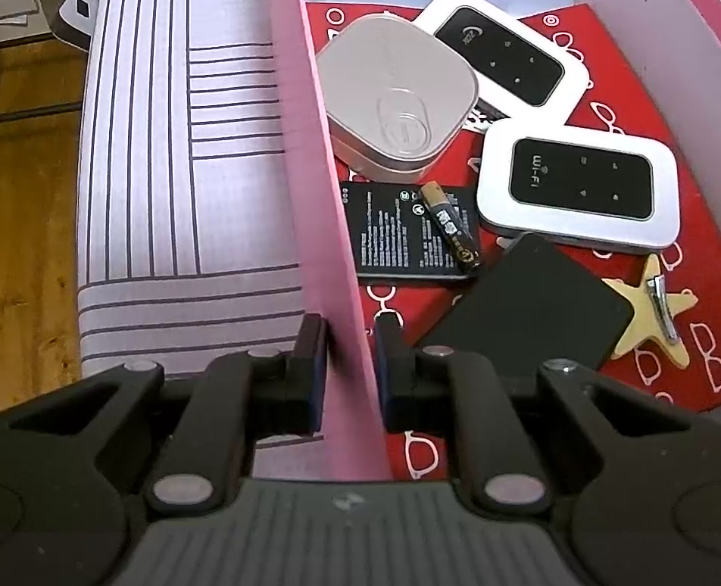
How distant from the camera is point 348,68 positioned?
24.2 centimetres

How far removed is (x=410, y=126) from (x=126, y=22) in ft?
0.623

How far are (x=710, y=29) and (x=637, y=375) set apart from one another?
17.3 cm

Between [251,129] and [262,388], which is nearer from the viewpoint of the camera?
[262,388]

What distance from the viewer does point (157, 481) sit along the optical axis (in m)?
0.064

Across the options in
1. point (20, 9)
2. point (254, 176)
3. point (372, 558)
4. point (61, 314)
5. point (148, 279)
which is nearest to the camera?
point (372, 558)

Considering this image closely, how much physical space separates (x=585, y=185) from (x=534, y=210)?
0.030m

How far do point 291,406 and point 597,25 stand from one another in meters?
0.317

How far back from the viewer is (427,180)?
25.9 centimetres

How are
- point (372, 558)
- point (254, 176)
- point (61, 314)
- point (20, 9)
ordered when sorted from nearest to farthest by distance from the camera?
1. point (372, 558)
2. point (254, 176)
3. point (61, 314)
4. point (20, 9)

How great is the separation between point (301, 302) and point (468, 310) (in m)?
0.070

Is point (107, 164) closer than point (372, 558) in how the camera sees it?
No

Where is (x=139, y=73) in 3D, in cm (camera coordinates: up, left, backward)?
(11.7, 12.2, -27.4)

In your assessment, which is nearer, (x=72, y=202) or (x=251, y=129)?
(x=251, y=129)

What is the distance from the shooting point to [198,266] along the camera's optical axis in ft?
0.783

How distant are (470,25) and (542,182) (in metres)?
0.105

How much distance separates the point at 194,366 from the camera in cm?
22.3

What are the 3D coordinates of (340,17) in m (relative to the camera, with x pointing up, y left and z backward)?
(0.147, 0.010, -0.277)

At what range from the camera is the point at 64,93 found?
102.8 centimetres

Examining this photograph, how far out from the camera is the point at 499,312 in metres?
0.215

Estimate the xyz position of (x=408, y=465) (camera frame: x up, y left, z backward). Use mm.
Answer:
(-64, -18, -201)

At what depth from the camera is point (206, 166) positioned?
0.258 metres

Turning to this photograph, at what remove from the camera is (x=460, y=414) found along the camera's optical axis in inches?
3.38
